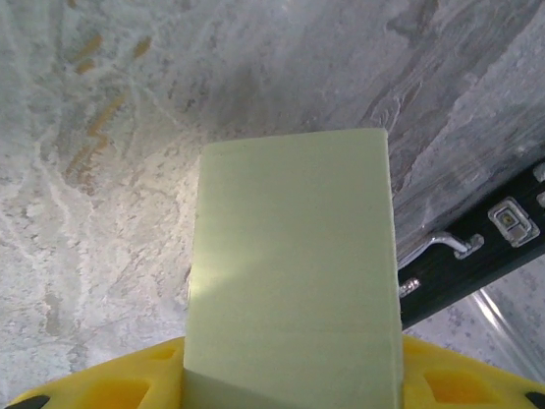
**How much distance separates the camera from pixel (x=156, y=14)? Round it.**
roughly 7 centimeters

**Along the viewing direction, how far away is the pale green card box at (x=290, y=286)? Round it.**
roughly 7 centimeters

**Give me the range from the camera to pixel (x=461, y=349). Round it.**
roughly 82 centimeters

**Can you tell me whether pixel (x=352, y=81) or pixel (x=408, y=375) is closer to the camera?**
pixel (x=408, y=375)

**Which has the larger depth value, pixel (x=90, y=87) or pixel (x=421, y=270)?**
pixel (x=421, y=270)

**Pixel (x=167, y=152): more than 16 centimeters from the lens or not? Yes or no?**
no

**Give the 3D distance separating the pale green card box at (x=290, y=286) and pixel (x=167, y=152). Round it.**
roughly 5 centimeters

**Pixel (x=461, y=349) is how far from pixel (x=421, y=270)? Round it.**
roughly 53 centimeters

